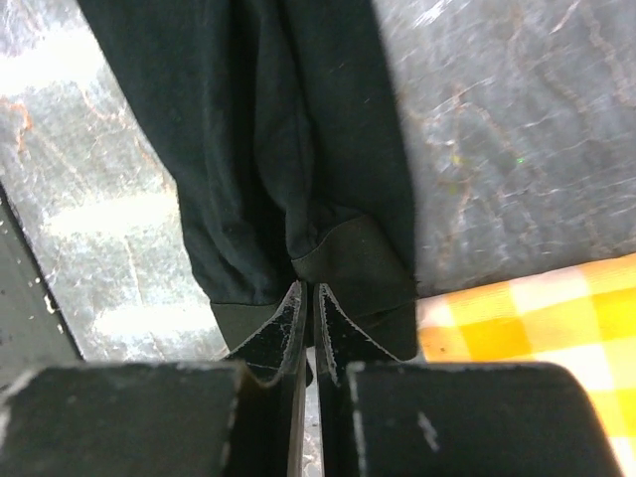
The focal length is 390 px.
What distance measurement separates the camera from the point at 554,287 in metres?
0.155

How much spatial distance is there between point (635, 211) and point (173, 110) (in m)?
0.193

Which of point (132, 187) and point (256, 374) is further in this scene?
point (132, 187)

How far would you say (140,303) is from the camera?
231 millimetres

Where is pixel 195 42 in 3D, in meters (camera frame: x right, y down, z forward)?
(-0.050, -0.082, 0.161)

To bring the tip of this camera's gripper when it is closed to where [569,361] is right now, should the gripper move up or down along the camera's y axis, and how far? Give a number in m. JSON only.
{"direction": "down", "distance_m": 0.032}

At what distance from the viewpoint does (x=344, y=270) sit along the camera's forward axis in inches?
6.72

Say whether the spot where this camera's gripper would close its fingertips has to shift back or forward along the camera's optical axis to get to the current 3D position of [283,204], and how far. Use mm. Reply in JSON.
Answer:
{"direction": "forward", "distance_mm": 19}

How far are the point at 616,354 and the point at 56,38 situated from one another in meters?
0.287

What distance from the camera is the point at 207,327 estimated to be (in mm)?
224

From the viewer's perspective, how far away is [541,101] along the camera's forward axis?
139mm

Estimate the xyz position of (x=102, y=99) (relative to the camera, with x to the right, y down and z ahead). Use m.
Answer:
(-0.104, -0.068, 0.187)

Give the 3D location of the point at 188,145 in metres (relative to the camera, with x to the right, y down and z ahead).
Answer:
(-0.059, -0.043, 0.178)

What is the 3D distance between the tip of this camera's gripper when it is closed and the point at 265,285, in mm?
44

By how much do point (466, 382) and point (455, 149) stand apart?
0.136 metres

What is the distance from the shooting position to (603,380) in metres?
0.167

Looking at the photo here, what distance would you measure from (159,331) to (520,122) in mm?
219

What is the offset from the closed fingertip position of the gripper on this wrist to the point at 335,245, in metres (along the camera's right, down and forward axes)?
(0.010, -0.018, 0.018)

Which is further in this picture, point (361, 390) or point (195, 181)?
point (195, 181)

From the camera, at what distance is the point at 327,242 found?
16.6 centimetres

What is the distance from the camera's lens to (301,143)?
160 millimetres

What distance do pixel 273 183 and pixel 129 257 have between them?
109 mm

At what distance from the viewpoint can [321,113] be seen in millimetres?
156

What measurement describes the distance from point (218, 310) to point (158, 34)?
135mm

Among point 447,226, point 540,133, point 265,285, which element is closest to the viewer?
point 540,133

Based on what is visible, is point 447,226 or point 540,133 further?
point 447,226

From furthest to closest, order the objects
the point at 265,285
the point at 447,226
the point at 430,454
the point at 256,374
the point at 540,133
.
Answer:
the point at 265,285, the point at 447,226, the point at 540,133, the point at 256,374, the point at 430,454
